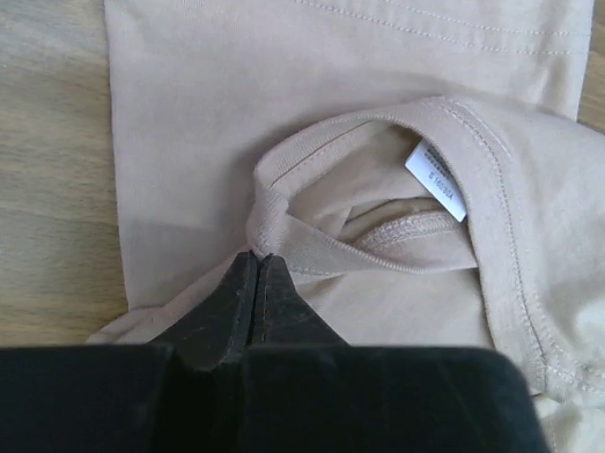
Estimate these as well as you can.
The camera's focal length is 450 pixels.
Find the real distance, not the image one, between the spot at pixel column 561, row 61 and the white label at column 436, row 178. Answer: 0.079 m or so.
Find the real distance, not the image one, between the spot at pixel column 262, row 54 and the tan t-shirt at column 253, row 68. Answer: 0.005 m or so.
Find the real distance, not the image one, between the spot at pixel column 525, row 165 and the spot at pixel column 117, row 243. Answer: 0.150 m or so.
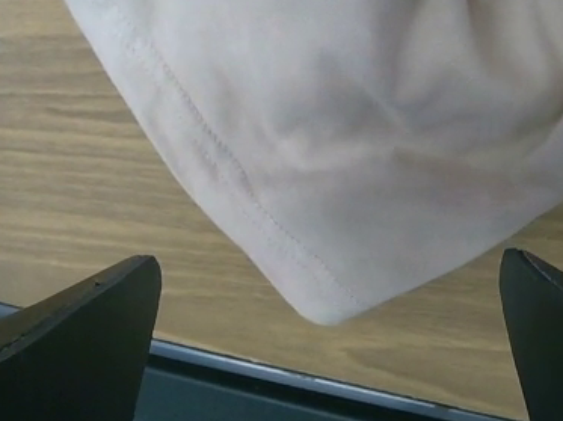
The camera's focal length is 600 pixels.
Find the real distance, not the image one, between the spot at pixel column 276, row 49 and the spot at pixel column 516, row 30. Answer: 0.071 m or so.
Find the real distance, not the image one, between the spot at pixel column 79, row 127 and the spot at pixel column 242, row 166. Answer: 0.072 m or so.
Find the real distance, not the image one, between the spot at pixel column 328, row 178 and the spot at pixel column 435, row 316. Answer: 0.061 m or so.
